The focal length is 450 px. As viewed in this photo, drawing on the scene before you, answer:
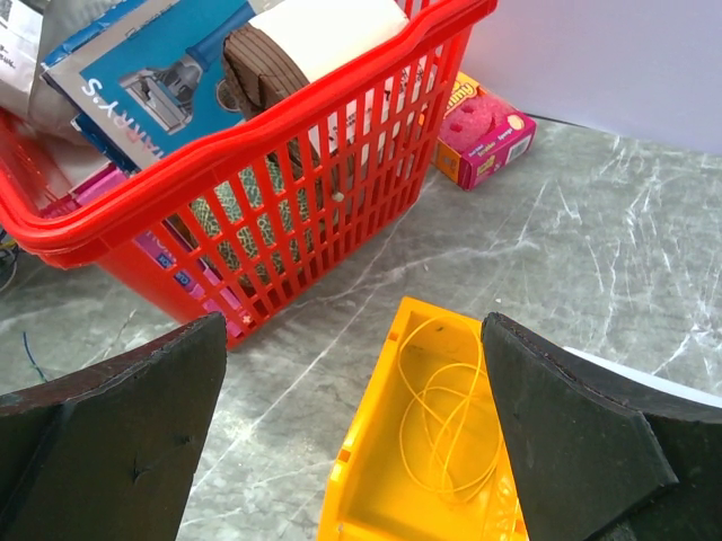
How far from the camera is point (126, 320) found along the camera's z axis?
1.389 ft

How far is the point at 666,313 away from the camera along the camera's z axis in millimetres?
414

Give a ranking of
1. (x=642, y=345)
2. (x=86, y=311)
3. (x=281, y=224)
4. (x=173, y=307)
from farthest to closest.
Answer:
(x=86, y=311) > (x=642, y=345) > (x=281, y=224) > (x=173, y=307)

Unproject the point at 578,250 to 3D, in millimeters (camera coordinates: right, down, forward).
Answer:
(214, -18, 453)

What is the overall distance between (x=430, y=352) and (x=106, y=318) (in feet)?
1.019

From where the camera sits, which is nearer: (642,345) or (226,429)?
(226,429)

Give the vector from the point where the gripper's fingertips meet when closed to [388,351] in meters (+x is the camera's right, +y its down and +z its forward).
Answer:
(0.019, 0.041, 0.169)

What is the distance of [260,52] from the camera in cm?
27.8

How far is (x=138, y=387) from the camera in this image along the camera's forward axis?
93mm

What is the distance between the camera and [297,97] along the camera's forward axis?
21.7 cm

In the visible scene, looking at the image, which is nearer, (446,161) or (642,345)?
(642,345)

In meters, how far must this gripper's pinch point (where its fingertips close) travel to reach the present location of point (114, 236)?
0.119

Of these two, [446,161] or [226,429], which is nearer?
[226,429]

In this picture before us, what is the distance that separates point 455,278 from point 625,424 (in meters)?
0.377

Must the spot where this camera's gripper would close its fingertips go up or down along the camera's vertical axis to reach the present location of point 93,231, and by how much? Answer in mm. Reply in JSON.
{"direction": "up", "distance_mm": 34}

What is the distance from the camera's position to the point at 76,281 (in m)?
0.448

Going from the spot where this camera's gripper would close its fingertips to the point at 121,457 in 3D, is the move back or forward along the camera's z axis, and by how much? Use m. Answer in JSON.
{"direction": "back", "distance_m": 0.062}

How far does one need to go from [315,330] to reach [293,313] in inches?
1.09

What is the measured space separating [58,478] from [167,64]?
0.328 m

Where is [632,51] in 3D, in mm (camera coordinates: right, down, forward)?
(277, -229, 462)

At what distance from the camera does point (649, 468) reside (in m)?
0.061

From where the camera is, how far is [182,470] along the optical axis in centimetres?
11.4

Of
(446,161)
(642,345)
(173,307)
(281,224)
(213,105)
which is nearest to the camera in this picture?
(173,307)

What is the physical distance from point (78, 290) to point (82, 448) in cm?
44.1

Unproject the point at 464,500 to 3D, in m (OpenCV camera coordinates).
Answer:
(0.071, 0.176, 0.333)

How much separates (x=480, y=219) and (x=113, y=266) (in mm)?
361

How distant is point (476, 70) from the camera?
1.819ft
